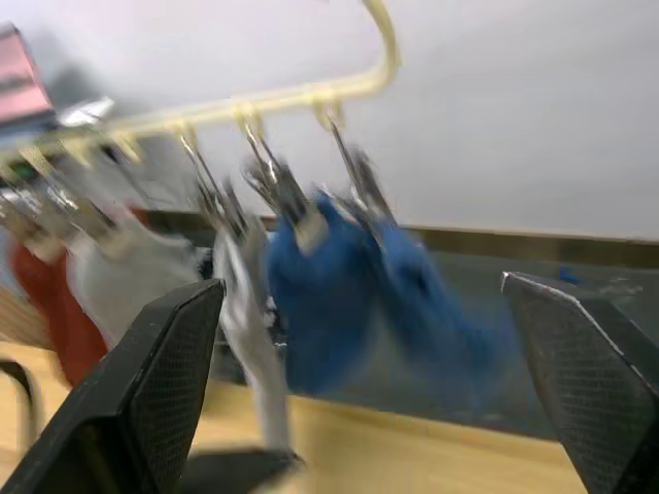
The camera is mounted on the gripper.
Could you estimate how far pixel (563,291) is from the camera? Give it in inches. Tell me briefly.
Depth: 3.0 inches.

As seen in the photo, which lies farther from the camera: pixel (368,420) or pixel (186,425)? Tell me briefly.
Looks like pixel (368,420).

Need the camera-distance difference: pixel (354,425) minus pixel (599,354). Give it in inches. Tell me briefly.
Just about 10.3 inches.

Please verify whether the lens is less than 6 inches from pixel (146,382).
Yes.

